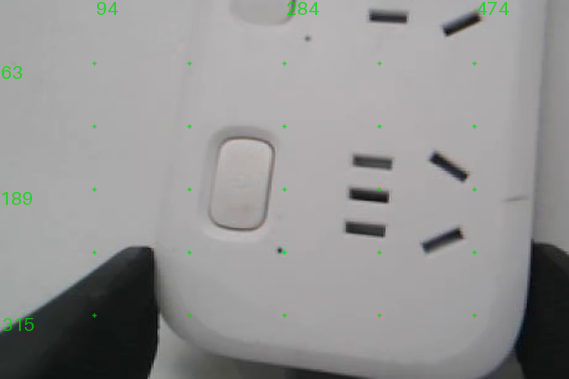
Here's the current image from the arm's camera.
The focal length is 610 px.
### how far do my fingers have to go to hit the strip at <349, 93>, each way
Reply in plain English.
0.1 cm to the right, 4.3 cm up and 0.8 cm forward to reach the strip at <349, 93>.

